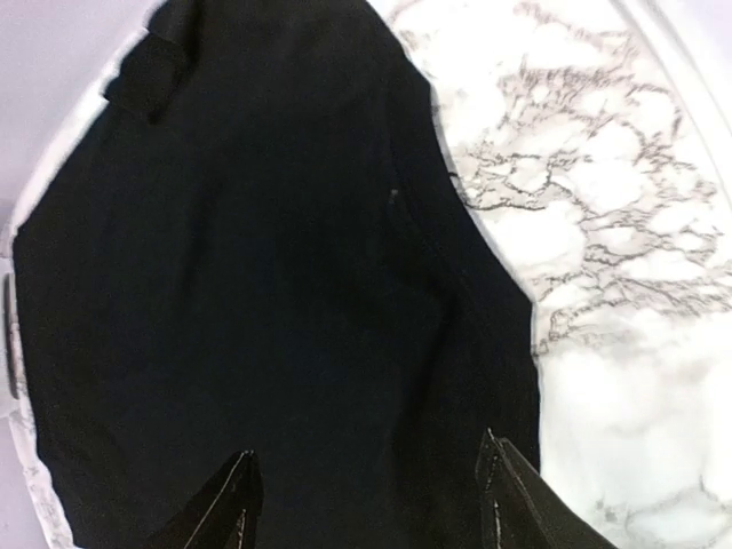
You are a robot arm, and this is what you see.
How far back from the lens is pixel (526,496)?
6.7 centimeters
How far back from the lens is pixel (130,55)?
32.3 centimeters
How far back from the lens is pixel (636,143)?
13.9 centimeters
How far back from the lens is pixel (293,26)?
22.7 centimeters
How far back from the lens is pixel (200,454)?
25.4 centimeters
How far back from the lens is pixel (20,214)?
51.5 centimeters
